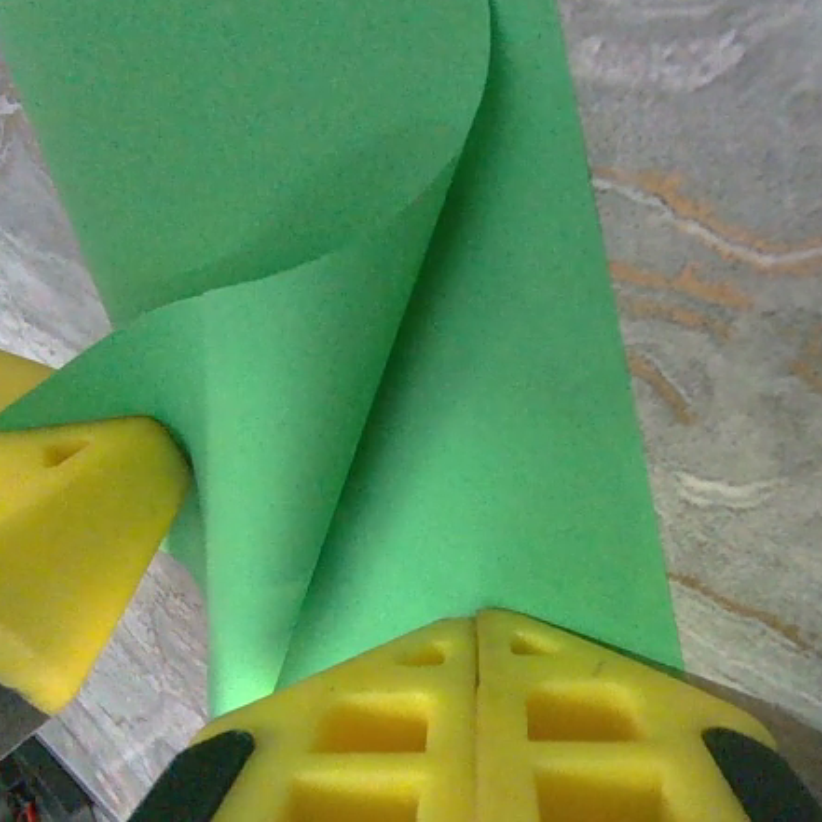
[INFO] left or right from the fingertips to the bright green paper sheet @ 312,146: Left
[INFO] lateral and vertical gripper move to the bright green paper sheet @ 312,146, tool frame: 1.9 centimetres to the left / 6.0 centimetres up
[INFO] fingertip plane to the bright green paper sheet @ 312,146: 1.8 centimetres
